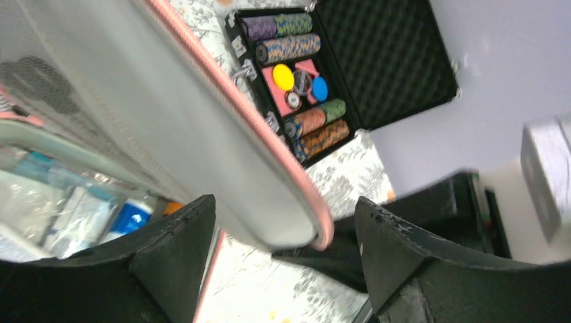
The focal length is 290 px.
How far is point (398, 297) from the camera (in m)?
0.088
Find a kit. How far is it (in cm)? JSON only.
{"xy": [345, 64], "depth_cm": 62.1}
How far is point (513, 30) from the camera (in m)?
0.491
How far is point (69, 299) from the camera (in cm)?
5.4
